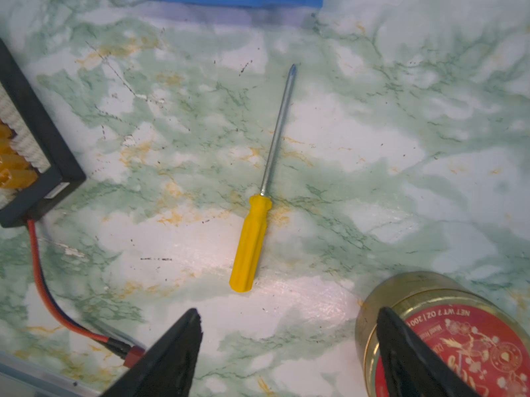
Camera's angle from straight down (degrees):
10°
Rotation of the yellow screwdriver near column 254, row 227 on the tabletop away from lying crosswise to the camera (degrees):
75°
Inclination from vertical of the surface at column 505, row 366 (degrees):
89°
